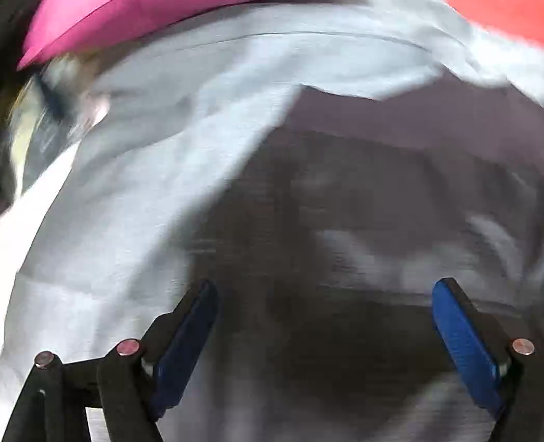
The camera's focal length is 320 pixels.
Report the depth value at point <329, 94>.
Answer: 10.8 inches
Report the depth value at point <513, 32>.
Answer: 15.2 inches
Report the depth value at point <137, 36>.
Answer: 11.2 inches
Report the depth value at point <451, 316>.
Answer: 3.4 inches
Report the depth value at point <390, 103>.
Answer: 10.2 inches
Report the depth value at point <465, 326>.
Answer: 3.0 inches
